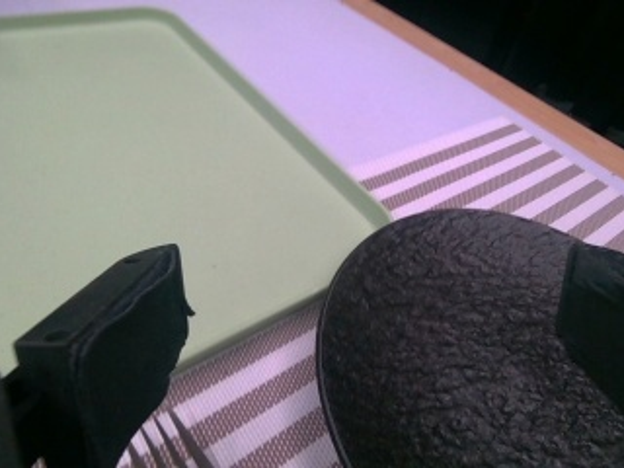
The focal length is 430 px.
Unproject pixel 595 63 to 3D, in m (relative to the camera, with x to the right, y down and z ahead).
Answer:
(1.061, -0.639, 1.518)

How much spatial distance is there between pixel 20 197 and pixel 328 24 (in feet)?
1.288

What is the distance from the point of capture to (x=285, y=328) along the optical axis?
0.703 feet

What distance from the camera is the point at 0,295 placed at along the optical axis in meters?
0.206

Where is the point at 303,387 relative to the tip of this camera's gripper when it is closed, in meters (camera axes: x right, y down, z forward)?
(-0.019, 0.064, 0.083)

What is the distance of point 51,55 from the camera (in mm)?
368

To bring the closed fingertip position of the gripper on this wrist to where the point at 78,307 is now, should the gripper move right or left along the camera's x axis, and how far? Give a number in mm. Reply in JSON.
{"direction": "left", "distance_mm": 52}

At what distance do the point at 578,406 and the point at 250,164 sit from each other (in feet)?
0.778

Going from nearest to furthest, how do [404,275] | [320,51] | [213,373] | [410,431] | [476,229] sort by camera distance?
[410,431] → [213,373] → [404,275] → [476,229] → [320,51]

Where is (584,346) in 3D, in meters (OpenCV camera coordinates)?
(0.054, 0.022, 0.081)

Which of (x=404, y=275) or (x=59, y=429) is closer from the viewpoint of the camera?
(x=59, y=429)

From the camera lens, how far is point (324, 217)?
0.887 ft

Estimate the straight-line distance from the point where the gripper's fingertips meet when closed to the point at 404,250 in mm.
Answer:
131

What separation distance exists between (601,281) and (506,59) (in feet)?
5.645

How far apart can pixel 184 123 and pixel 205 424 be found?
0.733ft

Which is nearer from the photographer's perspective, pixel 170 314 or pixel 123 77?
pixel 170 314

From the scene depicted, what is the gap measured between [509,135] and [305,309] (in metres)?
0.277

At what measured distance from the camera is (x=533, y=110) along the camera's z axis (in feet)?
1.448

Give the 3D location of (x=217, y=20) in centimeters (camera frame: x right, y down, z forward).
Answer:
(-10.3, -23.4, 46.9)

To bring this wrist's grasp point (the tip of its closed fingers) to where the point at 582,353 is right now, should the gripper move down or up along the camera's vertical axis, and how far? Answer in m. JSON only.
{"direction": "down", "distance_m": 0.018}

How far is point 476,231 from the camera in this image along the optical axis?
0.835 ft

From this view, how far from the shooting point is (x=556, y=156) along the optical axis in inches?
14.35

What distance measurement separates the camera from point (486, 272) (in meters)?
0.241

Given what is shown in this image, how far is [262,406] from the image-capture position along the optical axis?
18.6cm

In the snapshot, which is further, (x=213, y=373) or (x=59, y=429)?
(x=213, y=373)

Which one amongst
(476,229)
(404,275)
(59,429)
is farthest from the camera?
(476,229)

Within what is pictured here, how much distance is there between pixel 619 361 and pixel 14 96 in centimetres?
38.7
